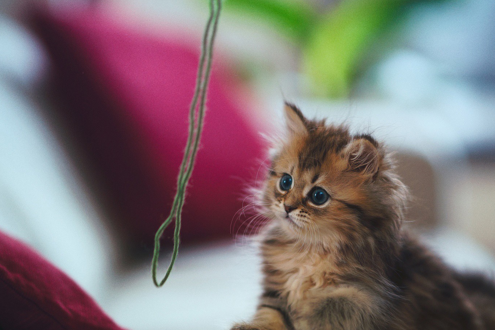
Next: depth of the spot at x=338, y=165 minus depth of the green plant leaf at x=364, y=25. -85.4 centimetres
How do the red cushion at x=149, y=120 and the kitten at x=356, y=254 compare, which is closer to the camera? the kitten
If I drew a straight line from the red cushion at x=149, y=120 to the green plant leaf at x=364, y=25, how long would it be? 64.0 centimetres
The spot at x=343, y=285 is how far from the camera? 57.3 centimetres
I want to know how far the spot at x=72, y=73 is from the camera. 96.5 centimetres
